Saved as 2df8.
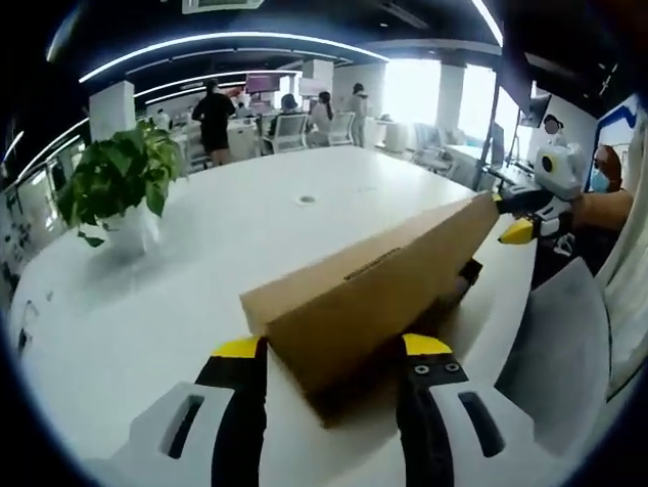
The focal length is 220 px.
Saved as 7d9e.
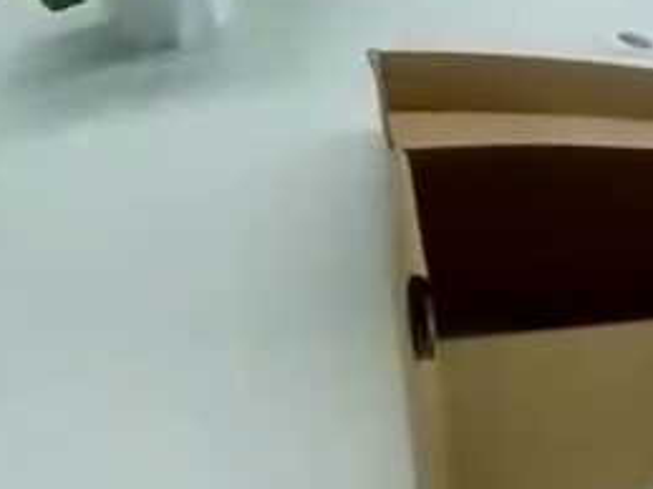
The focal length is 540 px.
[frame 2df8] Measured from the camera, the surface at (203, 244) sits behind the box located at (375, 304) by 32cm.
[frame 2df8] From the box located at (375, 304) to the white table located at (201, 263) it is 39cm.
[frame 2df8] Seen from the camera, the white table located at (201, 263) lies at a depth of 38cm.
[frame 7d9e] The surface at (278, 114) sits 39cm from the camera.
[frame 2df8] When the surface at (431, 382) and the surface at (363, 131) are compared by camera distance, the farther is the surface at (363, 131).
